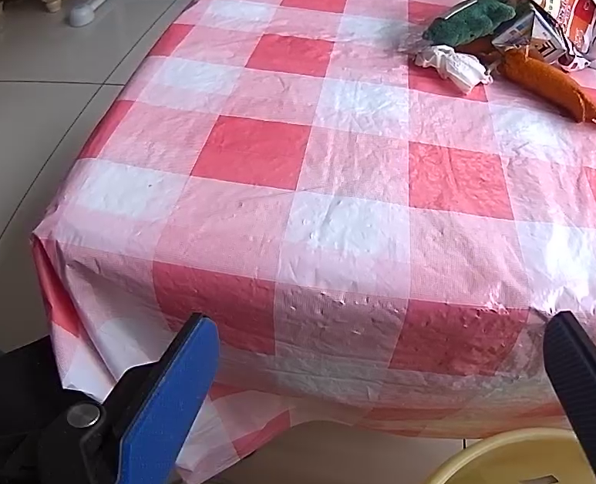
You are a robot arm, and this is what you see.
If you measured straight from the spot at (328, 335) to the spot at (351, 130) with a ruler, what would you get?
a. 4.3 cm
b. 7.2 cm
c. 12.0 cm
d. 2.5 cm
c
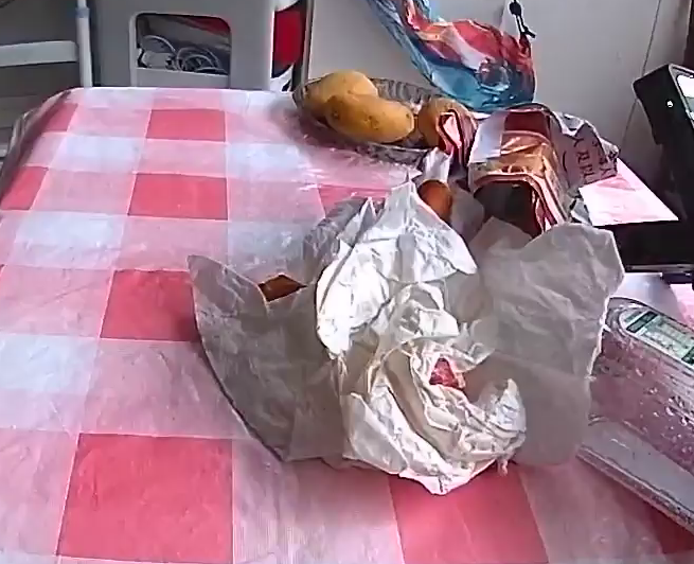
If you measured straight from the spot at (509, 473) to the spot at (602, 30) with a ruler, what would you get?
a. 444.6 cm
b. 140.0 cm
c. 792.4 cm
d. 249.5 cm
b
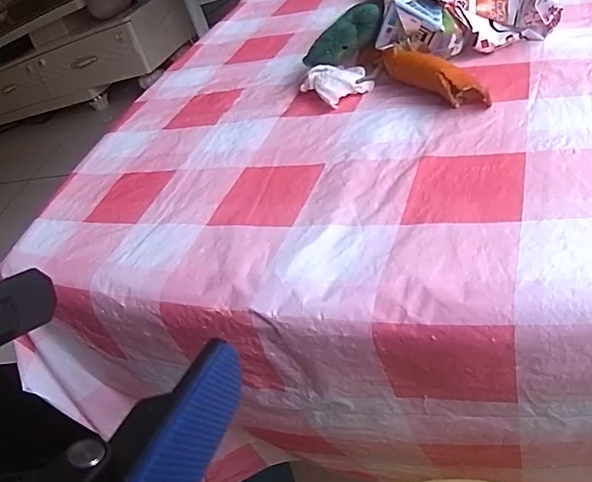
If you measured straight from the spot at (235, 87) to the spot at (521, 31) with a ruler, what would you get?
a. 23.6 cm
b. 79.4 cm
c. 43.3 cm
a
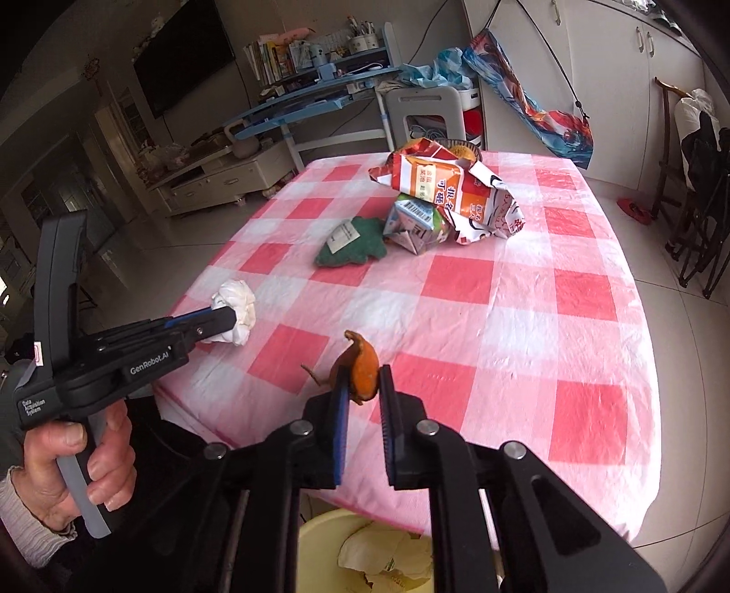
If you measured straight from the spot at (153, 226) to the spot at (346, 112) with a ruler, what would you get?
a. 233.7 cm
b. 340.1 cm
a
